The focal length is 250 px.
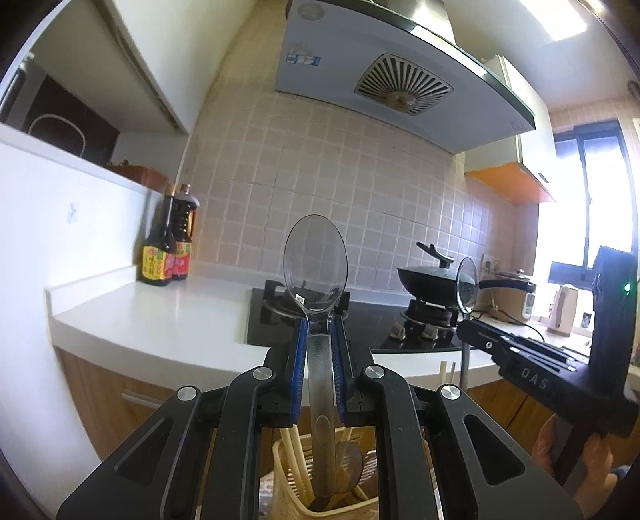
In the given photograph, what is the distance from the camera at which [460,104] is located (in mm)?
643

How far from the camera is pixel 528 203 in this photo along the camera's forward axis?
1068 millimetres

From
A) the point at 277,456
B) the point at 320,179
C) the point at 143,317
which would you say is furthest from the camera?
the point at 320,179

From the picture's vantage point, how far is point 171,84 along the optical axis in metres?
0.43

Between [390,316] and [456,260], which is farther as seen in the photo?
[456,260]

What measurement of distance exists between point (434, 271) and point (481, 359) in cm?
30.7

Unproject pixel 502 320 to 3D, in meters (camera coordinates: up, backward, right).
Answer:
(-0.258, -0.917, 0.865)

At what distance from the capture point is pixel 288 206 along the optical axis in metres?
0.86

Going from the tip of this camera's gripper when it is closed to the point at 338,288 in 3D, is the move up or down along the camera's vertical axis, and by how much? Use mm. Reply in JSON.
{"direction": "up", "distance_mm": 23}

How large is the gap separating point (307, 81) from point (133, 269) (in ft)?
2.76

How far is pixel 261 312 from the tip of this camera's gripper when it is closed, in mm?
426

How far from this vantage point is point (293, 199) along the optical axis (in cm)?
85.9

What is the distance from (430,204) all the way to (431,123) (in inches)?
14.55

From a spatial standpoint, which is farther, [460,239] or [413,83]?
[460,239]

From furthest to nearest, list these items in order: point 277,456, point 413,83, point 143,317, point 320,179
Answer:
point 320,179 → point 413,83 → point 143,317 → point 277,456

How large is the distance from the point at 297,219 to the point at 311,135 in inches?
13.19

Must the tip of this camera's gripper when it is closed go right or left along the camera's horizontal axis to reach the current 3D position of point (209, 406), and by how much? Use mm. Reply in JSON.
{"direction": "left", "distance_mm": 35}

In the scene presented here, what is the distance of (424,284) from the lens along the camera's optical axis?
26.35 inches

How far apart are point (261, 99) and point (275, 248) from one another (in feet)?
1.94

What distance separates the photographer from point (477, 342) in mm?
162

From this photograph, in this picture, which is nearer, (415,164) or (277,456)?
(277,456)

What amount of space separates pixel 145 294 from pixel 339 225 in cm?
68.8

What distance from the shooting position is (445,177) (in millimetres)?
1009

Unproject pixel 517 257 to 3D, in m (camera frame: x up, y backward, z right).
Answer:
(0.056, -1.146, 1.199)

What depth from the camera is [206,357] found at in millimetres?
290

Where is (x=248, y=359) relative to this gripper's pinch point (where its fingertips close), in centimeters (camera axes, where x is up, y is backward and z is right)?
(-9.6, -19.0, -10.1)

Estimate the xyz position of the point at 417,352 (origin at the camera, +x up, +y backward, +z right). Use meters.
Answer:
(-0.175, -0.453, 0.197)
